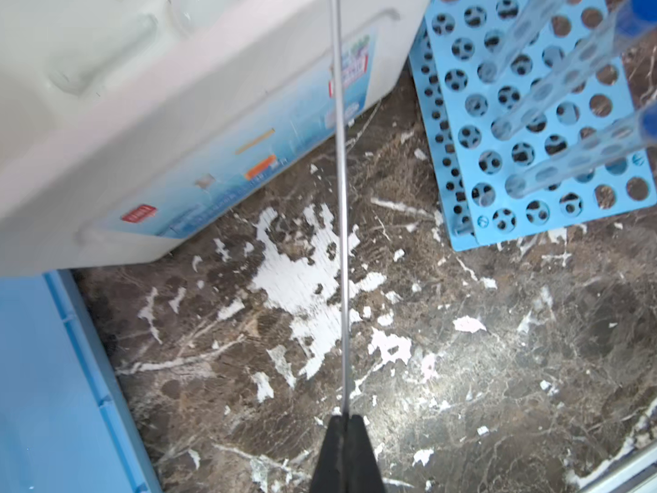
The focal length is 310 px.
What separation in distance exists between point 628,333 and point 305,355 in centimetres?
27.8

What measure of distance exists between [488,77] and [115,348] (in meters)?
0.362

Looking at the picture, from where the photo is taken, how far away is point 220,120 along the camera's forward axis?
14.2 cm

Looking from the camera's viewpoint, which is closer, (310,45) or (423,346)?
(310,45)

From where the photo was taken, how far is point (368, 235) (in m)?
0.269

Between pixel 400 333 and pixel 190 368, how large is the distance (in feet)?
0.602

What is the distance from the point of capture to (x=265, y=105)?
15.5 centimetres

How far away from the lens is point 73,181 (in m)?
0.114

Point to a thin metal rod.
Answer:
(342, 229)

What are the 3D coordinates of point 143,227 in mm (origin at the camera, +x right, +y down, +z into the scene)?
(-114, -11, 197)

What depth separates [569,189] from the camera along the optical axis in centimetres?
20.5

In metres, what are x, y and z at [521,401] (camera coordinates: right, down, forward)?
(0.164, 0.124, 0.248)

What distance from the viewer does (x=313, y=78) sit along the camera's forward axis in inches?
6.40

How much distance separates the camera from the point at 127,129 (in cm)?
10.6

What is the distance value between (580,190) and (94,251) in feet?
1.023

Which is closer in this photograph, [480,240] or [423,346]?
[480,240]

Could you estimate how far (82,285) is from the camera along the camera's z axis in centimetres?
28.3

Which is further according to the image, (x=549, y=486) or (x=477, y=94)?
(x=549, y=486)
